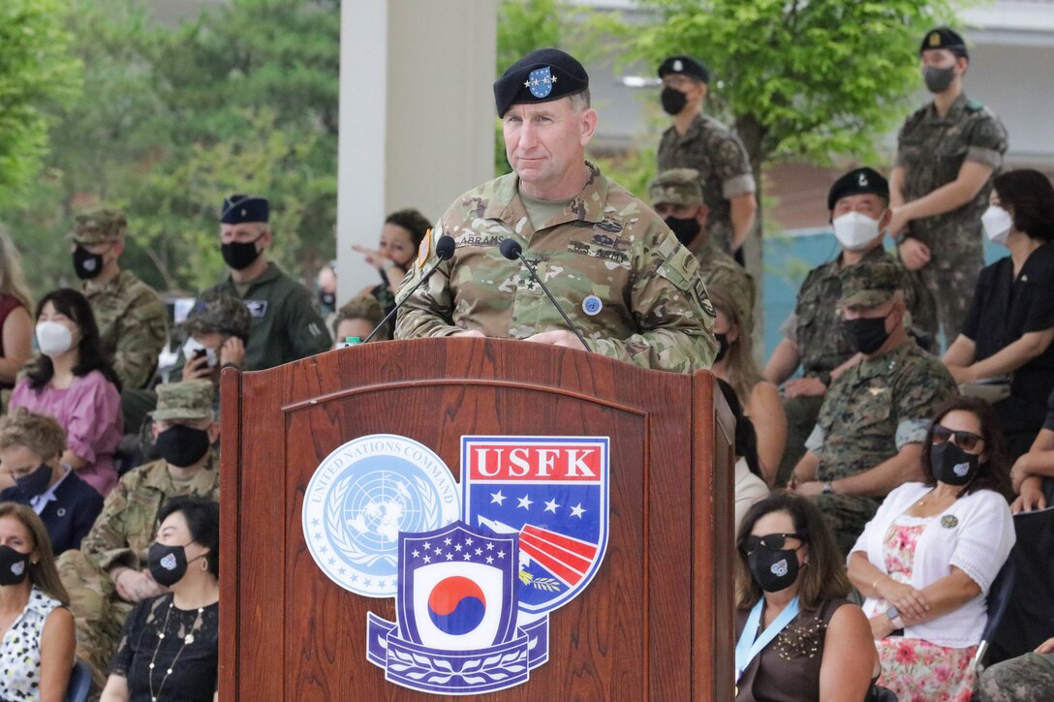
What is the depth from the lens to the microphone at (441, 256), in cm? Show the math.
Edges: (448, 235), (368, 342)
Real span across the line of sight ≈ 23.0 cm
Span in the image = sqrt((448 - 368)^2 + (342 - 235)^2) = 134 px
Focal length ≈ 3220 px
Distance = focal length * real span / span in the image = 3220 * 23.0 / 134 = 552.7 cm
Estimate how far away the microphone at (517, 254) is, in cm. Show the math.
Edges: (500, 243), (591, 348)
Real span across the line of sight ≈ 22.9 cm
Span in the image = sqrt((591 - 500)^2 + (348 - 243)^2) = 139 px
Distance = focal length * real span / span in the image = 3220 * 22.9 / 139 = 530.5 cm
